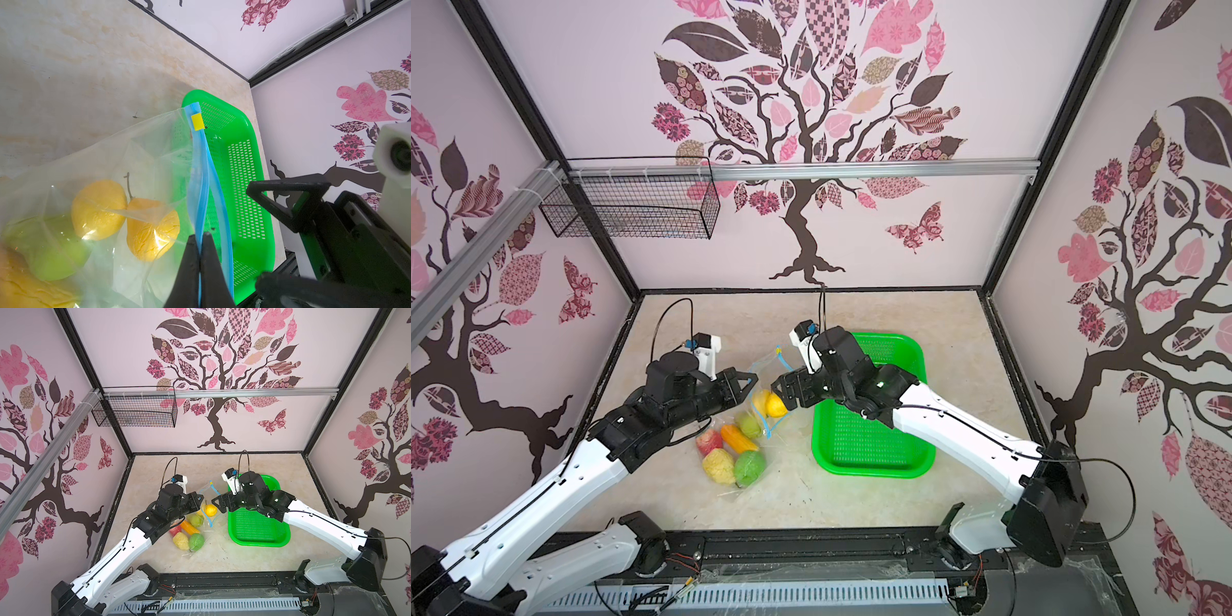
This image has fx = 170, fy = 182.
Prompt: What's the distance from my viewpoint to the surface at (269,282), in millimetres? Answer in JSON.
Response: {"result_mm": 109}

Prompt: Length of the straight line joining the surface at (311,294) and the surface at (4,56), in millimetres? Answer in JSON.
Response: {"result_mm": 410}

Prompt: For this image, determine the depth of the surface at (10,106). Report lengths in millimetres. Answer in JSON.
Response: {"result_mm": 216}

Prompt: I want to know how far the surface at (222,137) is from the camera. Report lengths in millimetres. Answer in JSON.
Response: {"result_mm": 539}

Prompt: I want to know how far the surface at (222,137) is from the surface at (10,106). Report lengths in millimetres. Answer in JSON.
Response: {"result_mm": 451}

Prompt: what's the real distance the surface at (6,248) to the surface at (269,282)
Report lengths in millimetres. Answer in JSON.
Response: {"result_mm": 243}

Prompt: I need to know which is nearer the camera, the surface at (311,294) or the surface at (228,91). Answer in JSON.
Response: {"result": "surface at (311,294)"}

